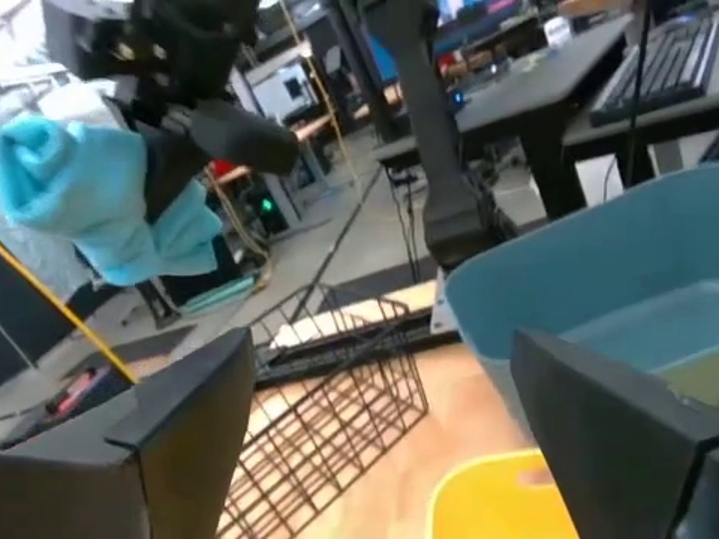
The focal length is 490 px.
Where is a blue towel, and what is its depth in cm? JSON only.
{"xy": [66, 169], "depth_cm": 28.2}
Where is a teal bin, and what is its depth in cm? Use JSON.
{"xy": [670, 274], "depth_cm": 46.4}
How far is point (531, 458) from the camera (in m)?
0.30
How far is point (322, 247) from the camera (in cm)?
433.4
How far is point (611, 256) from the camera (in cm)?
46.5
